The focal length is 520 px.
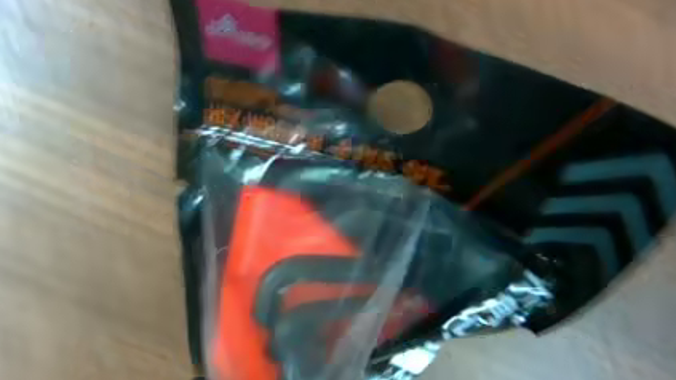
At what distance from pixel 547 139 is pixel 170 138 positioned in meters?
0.075

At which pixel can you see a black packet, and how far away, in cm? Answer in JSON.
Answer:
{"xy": [357, 193], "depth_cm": 9.5}

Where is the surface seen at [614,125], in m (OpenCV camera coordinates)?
(0.055, -0.013, 0.113)

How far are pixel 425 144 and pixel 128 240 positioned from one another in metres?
0.063

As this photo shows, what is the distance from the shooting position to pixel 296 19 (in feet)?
0.336

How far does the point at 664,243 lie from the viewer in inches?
4.83

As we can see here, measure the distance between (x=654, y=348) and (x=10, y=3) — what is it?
0.155 m

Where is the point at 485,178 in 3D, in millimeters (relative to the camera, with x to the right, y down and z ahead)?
(29, -2, 107)

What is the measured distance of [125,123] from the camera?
0.099 meters

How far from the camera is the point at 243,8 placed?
0.333 ft

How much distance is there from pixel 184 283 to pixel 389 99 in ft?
0.182

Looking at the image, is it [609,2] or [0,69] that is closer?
[0,69]

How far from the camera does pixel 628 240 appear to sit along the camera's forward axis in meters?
0.116

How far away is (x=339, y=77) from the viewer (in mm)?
102

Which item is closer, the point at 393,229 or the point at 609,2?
the point at 393,229

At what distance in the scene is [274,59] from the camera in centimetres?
10.0

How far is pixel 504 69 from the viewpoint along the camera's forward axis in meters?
0.110
